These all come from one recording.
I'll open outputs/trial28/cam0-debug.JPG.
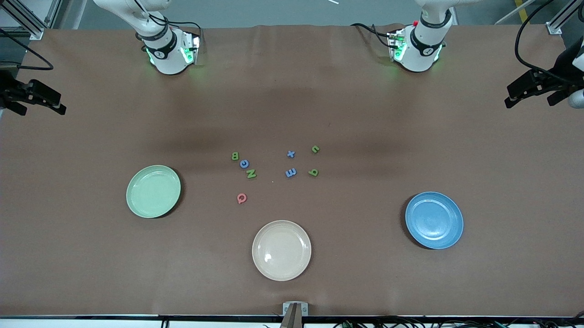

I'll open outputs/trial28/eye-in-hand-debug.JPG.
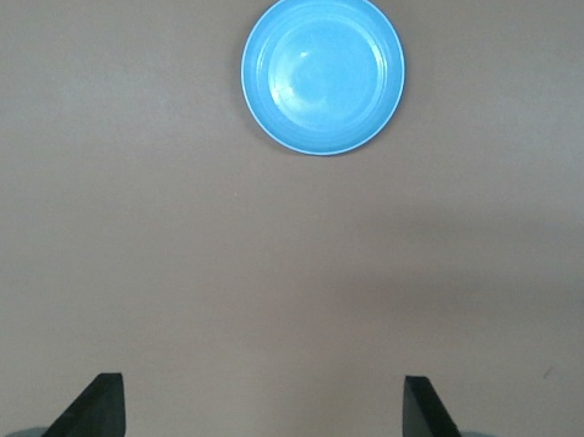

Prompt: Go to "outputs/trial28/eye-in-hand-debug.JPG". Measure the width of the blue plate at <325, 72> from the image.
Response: About 20.1 centimetres.

